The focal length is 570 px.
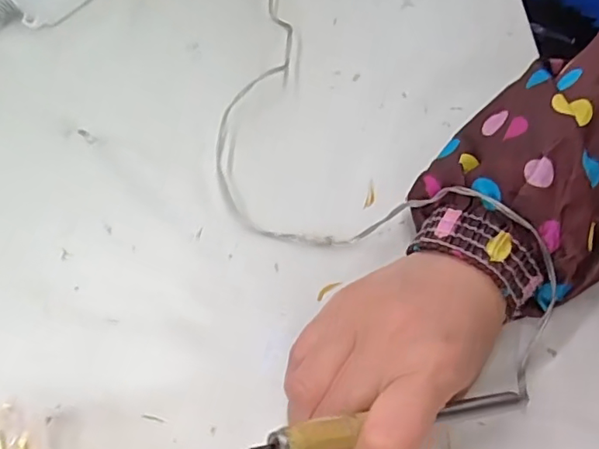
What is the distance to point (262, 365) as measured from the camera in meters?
0.30

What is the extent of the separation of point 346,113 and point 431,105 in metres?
0.06

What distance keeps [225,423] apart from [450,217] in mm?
152

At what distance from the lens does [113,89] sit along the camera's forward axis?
0.43 m

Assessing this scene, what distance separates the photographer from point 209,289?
32.6 centimetres

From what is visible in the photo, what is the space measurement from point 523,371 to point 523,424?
24mm

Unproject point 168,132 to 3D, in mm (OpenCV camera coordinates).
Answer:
(-89, -63, 398)

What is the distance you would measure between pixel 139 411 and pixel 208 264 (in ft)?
0.29

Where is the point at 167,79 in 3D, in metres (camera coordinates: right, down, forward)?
(-0.097, -0.107, 0.430)

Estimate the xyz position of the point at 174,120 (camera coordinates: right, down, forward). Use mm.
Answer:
(-87, -72, 403)

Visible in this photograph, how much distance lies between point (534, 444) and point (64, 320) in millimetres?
256

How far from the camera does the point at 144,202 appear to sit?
0.37 metres

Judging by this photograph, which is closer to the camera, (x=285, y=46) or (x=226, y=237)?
(x=226, y=237)

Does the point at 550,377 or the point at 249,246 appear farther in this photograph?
the point at 249,246

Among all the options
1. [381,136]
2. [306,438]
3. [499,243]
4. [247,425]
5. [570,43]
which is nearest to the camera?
[306,438]

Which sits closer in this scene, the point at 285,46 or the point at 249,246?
the point at 249,246

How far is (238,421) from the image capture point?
11.19 inches

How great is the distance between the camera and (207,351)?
30.5 centimetres

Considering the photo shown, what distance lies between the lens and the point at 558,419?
258 mm

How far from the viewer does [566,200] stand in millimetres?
260

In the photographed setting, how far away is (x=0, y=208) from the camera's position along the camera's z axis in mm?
377

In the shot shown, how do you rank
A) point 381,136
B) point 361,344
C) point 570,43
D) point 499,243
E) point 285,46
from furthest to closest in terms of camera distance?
point 570,43, point 285,46, point 381,136, point 499,243, point 361,344

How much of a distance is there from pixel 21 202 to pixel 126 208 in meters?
0.07
